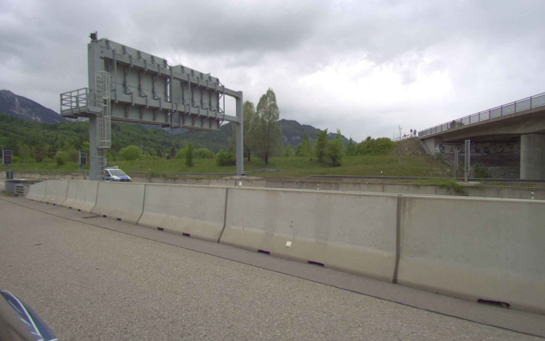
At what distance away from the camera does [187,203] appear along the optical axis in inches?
282

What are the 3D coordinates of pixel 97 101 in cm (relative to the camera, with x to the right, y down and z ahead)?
(-1049, -404, 1753)

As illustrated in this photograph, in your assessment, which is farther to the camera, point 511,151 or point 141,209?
point 511,151

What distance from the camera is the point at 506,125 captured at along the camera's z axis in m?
38.1

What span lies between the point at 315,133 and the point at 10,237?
55738mm

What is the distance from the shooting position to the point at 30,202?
15.4 m

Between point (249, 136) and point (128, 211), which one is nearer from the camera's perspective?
point (128, 211)

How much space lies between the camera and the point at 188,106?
24194mm

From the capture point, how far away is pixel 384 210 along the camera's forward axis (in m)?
4.27

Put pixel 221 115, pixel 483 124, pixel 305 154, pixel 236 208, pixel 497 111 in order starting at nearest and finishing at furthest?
pixel 236 208 → pixel 221 115 → pixel 497 111 → pixel 483 124 → pixel 305 154

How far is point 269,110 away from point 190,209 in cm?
5160

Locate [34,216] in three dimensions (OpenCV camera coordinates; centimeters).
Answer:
(-833, 155, 1021)

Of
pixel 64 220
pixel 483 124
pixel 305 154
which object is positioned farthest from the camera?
pixel 305 154

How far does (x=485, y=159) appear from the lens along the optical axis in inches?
2037

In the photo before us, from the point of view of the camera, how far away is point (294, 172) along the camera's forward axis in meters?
49.3

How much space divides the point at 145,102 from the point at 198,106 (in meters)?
6.05

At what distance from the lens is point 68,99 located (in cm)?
1702

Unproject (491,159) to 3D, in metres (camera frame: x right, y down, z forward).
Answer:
(36.84, -1.76, 51.37)

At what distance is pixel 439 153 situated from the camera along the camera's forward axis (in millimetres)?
57682

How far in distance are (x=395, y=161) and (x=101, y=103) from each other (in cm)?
5172

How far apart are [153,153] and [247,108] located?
92.5 ft

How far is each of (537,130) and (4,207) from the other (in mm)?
45516

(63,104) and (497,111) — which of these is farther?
(497,111)
